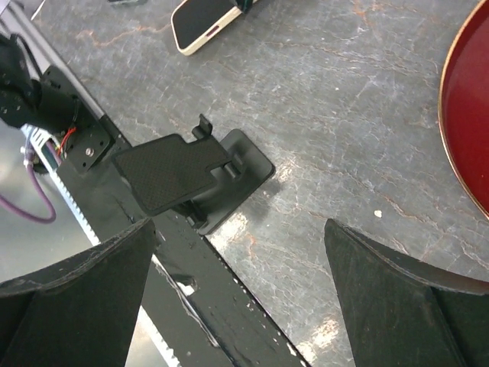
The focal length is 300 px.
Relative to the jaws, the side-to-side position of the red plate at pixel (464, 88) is 204 millimeters to the right.
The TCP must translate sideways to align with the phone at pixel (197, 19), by 53 millimeters to the left.
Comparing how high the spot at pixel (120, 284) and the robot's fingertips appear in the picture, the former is lower.
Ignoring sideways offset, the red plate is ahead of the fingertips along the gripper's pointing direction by 158 millimeters.
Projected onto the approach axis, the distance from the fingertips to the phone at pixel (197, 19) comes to 316 millimeters.
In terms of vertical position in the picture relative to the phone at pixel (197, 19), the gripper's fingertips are further down.
